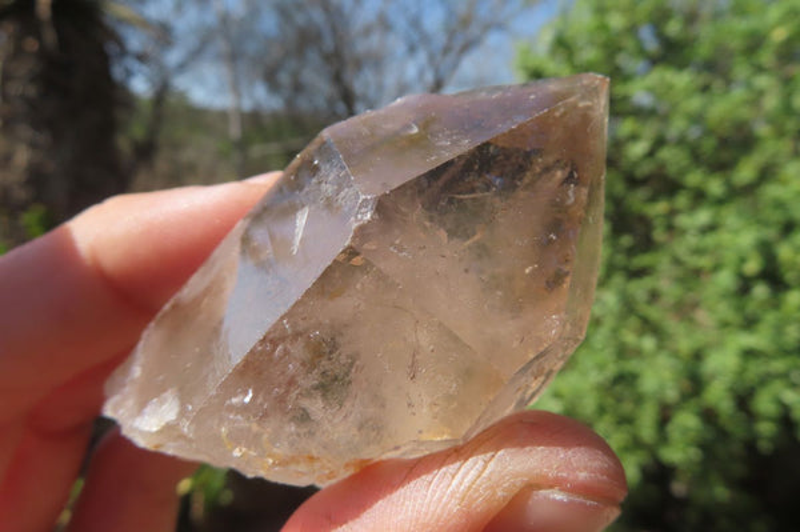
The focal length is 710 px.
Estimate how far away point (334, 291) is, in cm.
7.0
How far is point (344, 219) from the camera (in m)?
0.070
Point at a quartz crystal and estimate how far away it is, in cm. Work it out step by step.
Location: (384, 291)
Edges: (148, 447), (604, 139)
Apparent span = sqrt((604 - 148)^2 + (447 - 139)^2) = 550 px
Physical span: about 5.6 cm
Distance = focal length * physical span / apparent span = 710 * 5.6 / 550 = 7.2 cm
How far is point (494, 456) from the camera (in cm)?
7.2
